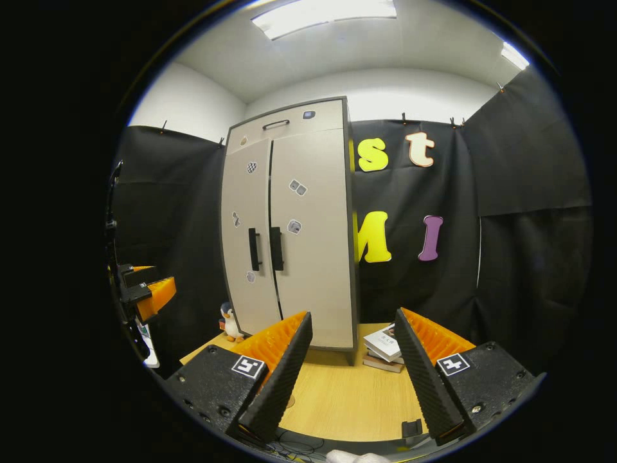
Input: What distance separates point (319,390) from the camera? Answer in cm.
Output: About 43.6cm.
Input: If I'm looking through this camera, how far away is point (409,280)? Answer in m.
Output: It's roughly 0.996m from the lens.
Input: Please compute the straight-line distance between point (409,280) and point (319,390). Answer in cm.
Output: Roughly 86.2cm in a straight line.
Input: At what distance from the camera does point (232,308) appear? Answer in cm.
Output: It's about 71.9cm away.
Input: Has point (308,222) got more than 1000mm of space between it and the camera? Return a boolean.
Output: False
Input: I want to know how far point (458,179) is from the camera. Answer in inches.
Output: The camera is 35.3in from point (458,179).
